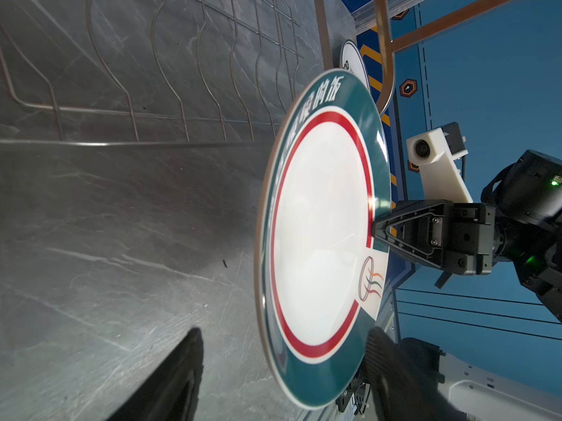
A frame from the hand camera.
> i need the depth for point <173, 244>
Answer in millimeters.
It's roughly 208 millimeters from the lens.
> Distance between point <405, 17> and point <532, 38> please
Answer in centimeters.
approx 28.3 centimeters
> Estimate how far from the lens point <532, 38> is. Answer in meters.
The camera is 0.497 meters from point <532, 38>.
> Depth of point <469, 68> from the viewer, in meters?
Close to 0.562 meters.
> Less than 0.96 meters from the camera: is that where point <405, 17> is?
yes
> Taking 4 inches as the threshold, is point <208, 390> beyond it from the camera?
yes
